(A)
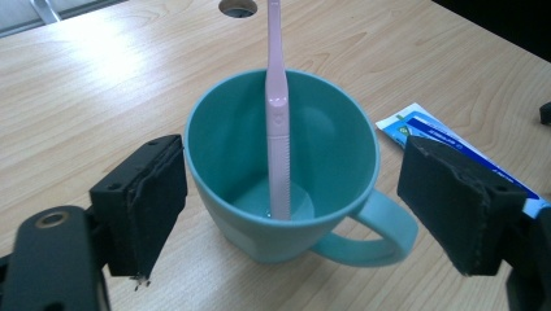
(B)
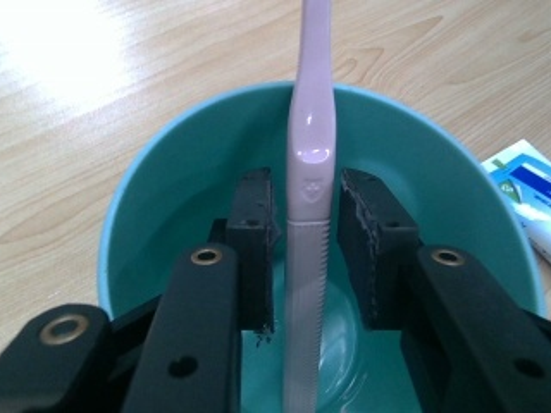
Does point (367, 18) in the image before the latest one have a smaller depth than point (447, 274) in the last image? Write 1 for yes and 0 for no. 0
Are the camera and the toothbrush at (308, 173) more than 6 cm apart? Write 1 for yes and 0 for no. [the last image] 1
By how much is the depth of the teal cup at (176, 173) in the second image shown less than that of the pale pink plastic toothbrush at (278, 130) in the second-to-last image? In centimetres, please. 5.2 cm.
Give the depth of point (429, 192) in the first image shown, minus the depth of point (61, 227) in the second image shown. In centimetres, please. -8.4 cm.
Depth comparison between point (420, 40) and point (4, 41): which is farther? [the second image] Point (420, 40).
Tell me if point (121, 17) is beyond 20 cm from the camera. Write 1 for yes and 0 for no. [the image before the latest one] 1
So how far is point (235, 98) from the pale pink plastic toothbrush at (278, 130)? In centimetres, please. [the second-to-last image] 3.0 cm.
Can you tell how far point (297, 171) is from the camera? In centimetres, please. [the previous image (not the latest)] 20.8 cm.
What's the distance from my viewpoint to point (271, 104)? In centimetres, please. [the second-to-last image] 14.6 cm.
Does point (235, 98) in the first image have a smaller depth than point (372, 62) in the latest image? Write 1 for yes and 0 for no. 1
